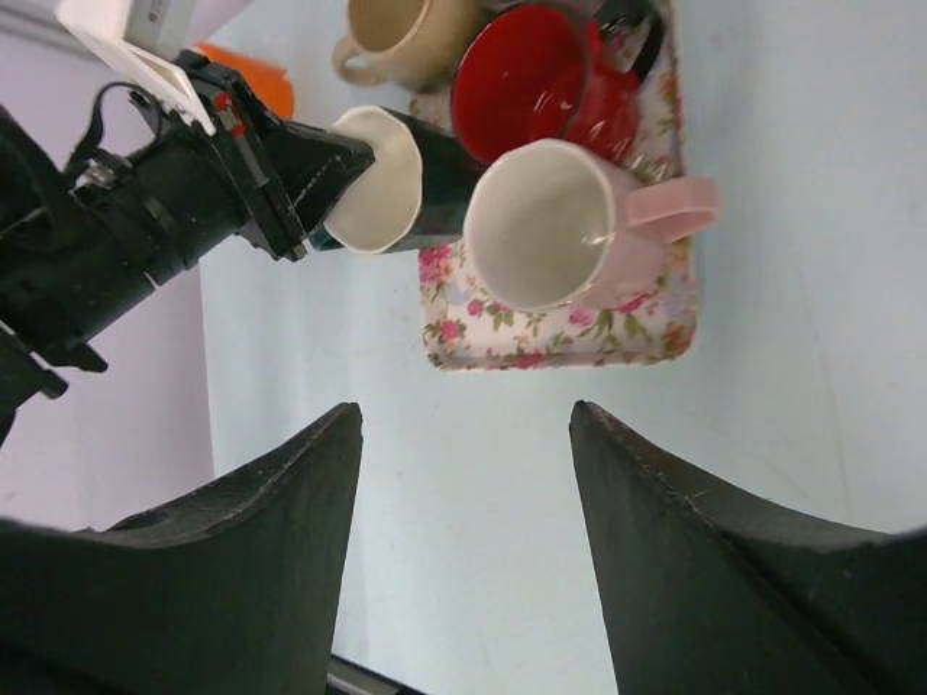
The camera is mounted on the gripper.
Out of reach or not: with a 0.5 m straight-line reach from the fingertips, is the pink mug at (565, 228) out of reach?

no

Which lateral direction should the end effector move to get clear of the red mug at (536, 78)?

left

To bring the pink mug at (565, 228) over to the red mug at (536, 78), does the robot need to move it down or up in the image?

up

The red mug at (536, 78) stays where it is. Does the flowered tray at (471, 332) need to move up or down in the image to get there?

up

